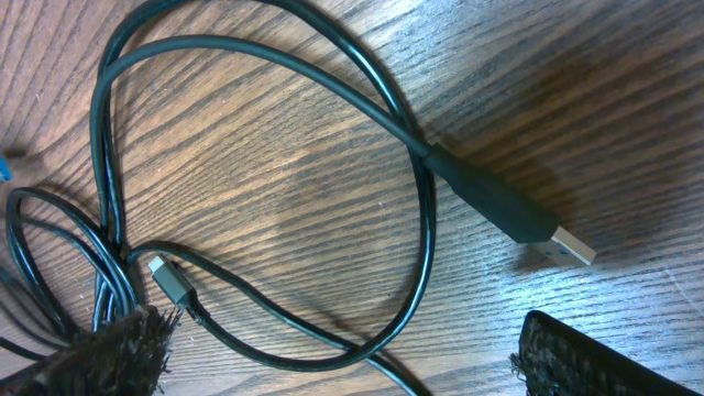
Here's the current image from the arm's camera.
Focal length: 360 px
1. Scanning upward from the bottom edge of the image, which of the small plug located at <168, 278> or the flat USB plug located at <512, 211> do you hit last?
The flat USB plug.
2. If a robot told to pick up whichever of the flat USB plug located at <512, 211> or the small plug located at <168, 278> is on the left grabbed the wrong one, which did it grab?
The flat USB plug.
3. Taking error as where the robot ended minus where it should be, in image x increasing rightward: if it should be at the small plug located at <168, 278> but ended at the flat USB plug located at <512, 211>, is the error positive or negative?
Positive.
4. If a photographer sorted just the flat USB plug located at <512, 211> and the small plug located at <168, 278> into near and far layers, would the small plug located at <168, 278> go in the foreground or the background?
The background.
5. If a robot cleared objects in order of distance from the camera, farthest first, would the flat USB plug located at <512, 211> be cleared before the small plug located at <168, 278>?
No.
6. Zoomed in at the top of this image and scrolling down, which of the small plug located at <168, 278> or the flat USB plug located at <512, 211> comes into view first?
The flat USB plug.
